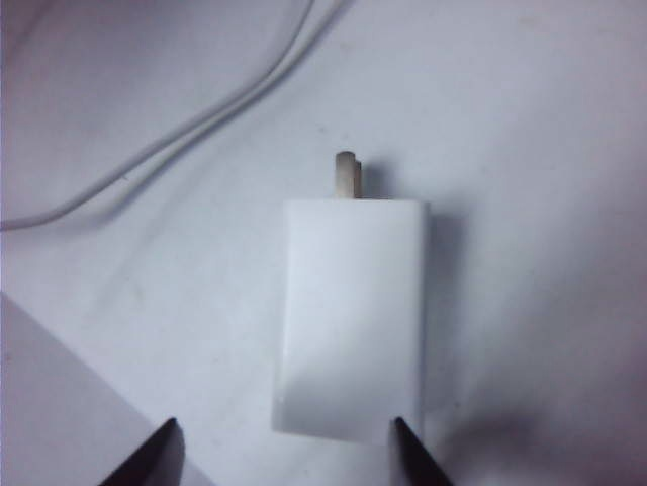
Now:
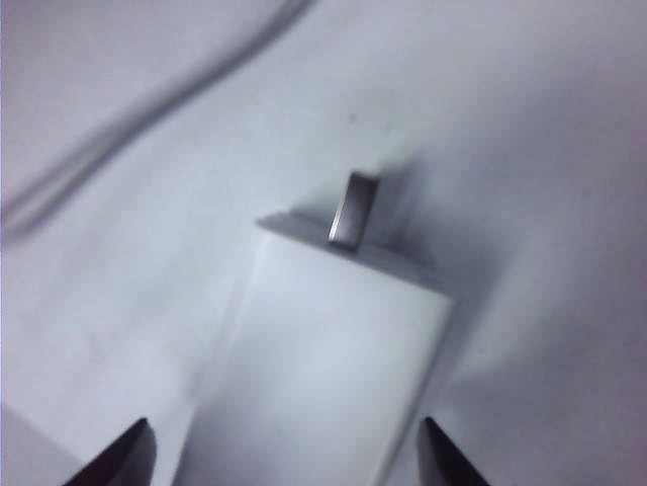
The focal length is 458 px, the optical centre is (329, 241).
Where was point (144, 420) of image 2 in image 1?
on the gripper
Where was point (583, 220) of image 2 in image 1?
[474, 191]
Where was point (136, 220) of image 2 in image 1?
[176, 207]
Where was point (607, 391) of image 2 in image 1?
[508, 317]
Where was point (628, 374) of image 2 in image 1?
[522, 302]
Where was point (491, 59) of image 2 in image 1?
[402, 91]
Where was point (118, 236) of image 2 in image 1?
[163, 219]
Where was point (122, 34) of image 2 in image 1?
[174, 93]
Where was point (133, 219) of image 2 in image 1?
[174, 206]
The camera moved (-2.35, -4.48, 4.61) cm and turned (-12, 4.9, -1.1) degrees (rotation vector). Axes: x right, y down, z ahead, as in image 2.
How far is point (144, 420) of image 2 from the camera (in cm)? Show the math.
Match in image 1: it moves with the camera, so can't triangulate
Depth by eye ≈ 9.2 cm
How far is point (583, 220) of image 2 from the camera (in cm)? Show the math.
Match in image 1: (474, 191)
Lens distortion: small
With the camera's turn undone = (474, 191) rotated by (12, -4.9, 1.1) degrees = (439, 95)
Shift in x = 439 - 583 = -144 px
Pixels from centre = 439 - 329 = 110 px
Depth = (focal length * move right - pixels from centre * move ahead) / shift = (458 * (-2.35) - 110 * 4.61) / (-144) = (-1076.3 - 507.1) / (-144) = -1583.4 / (-144) = 11.0 cm
